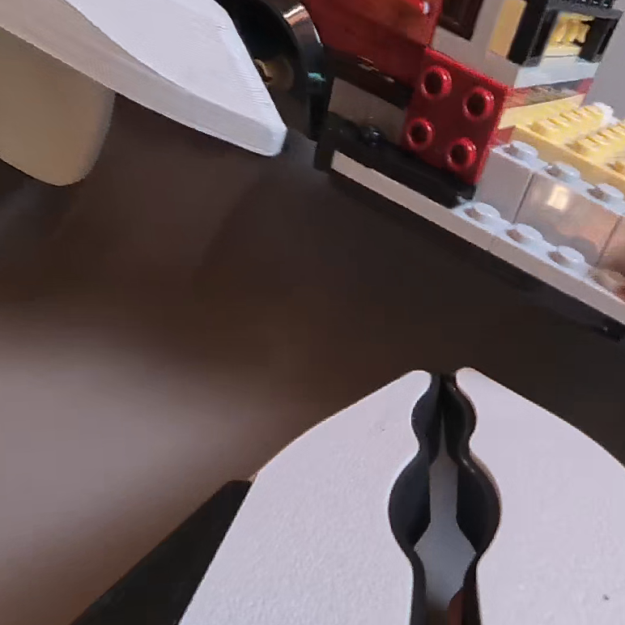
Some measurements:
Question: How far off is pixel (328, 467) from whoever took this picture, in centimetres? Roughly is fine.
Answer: Depth: 10 centimetres.

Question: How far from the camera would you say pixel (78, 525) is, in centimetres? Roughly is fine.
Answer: 19 centimetres from the camera.

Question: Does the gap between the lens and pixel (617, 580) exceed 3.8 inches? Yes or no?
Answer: No

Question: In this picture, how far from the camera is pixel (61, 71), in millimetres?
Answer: 146 millimetres or so.

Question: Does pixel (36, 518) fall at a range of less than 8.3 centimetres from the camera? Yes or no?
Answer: No

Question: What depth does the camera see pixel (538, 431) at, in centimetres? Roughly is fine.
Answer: Roughly 10 centimetres from the viewpoint.

